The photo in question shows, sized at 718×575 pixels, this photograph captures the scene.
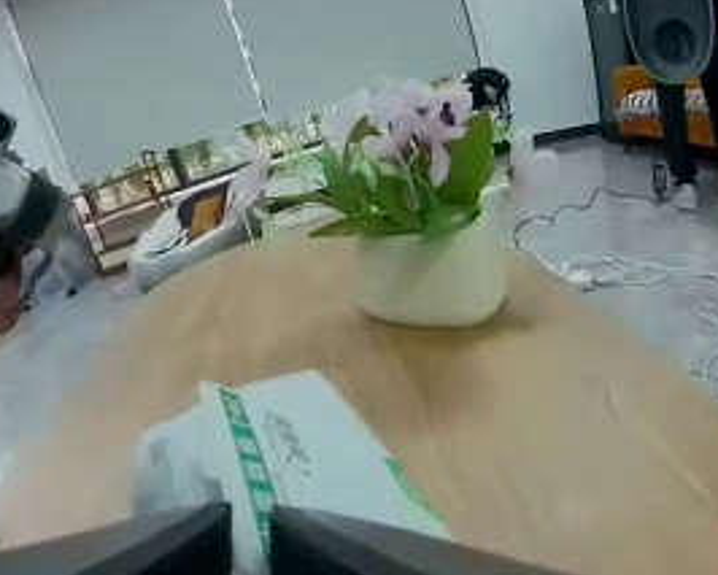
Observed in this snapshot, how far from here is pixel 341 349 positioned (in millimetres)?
340

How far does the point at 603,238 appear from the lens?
148.8cm

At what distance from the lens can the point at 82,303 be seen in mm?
2454

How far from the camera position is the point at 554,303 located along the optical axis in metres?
0.334

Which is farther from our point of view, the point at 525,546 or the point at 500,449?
the point at 500,449

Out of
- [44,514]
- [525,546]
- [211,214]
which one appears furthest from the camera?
[211,214]

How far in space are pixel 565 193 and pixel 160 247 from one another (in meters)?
2.278

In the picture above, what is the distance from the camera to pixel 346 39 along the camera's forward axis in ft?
9.741

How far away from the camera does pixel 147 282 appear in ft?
6.883

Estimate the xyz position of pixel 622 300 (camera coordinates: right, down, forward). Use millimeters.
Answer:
(749, 30, 1112)

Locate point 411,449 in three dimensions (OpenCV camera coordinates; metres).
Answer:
(0.033, 0.093, 0.231)

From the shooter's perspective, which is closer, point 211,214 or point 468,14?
point 211,214

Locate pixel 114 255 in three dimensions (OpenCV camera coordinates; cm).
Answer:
(-197.9, -29.1, 293.9)

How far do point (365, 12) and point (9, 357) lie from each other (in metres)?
3.545

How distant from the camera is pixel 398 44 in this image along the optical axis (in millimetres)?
3050

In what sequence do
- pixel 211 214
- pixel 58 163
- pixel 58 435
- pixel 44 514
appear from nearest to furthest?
pixel 44 514 → pixel 58 435 → pixel 211 214 → pixel 58 163

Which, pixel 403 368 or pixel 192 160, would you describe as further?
pixel 192 160

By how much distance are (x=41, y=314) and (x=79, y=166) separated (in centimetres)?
137.3

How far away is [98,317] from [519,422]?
249.6cm

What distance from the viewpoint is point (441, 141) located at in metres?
0.296

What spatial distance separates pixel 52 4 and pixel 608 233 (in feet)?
13.312

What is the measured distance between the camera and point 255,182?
1.150 ft

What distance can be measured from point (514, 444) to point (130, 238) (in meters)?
3.527
